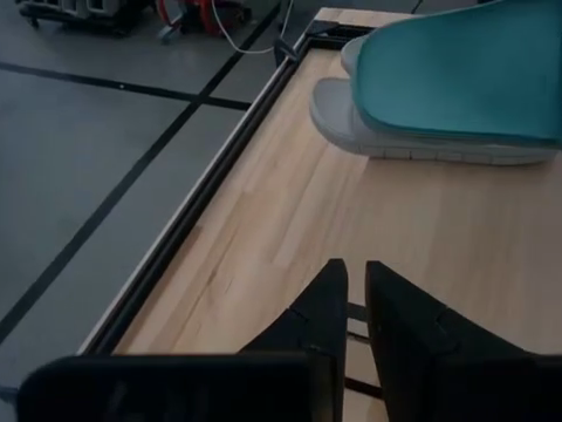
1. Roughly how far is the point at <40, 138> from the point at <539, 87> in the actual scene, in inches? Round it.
roughly 109 in
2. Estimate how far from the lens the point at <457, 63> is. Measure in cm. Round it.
Roughly 22 cm from the viewpoint.
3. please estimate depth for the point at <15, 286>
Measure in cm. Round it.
It's 174 cm away.
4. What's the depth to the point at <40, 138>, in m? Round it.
Maybe 2.43 m.
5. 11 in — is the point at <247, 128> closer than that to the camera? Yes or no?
No
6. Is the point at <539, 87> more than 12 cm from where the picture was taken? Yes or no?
Yes
